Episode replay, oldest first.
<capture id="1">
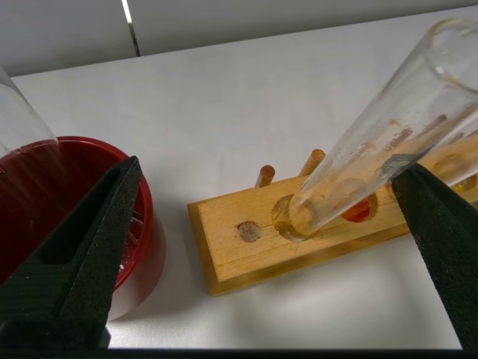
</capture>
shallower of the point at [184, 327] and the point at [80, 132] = The point at [184, 327]
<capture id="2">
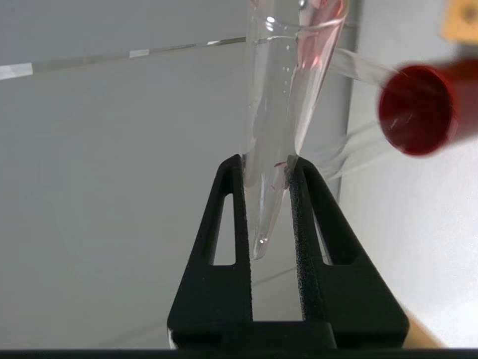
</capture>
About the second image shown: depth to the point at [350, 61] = 454 millimeters
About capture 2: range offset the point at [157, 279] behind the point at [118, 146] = 119 millimeters
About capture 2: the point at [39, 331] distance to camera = 456 millimeters
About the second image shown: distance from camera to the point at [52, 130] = 347 millimeters
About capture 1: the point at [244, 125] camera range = 271 millimeters
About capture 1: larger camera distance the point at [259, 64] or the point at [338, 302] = The point at [259, 64]
